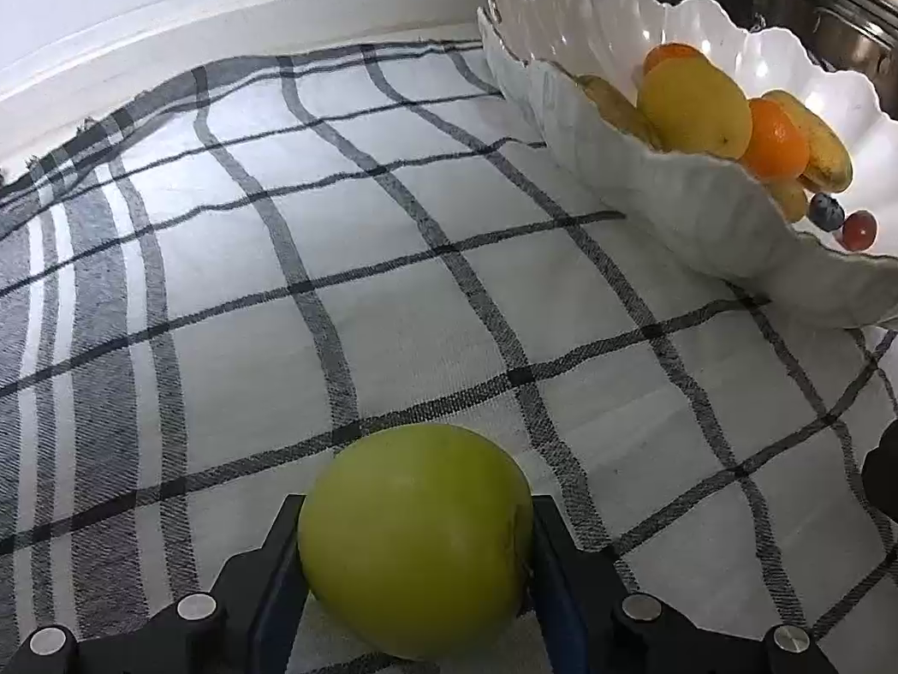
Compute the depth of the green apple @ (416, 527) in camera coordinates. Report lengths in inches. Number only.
3.3

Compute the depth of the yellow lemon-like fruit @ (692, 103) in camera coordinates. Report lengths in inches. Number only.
7.3

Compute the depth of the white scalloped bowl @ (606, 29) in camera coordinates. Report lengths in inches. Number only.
10.1

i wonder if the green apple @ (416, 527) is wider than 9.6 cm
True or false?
false

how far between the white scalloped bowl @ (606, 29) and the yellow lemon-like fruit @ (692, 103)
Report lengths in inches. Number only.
4.6

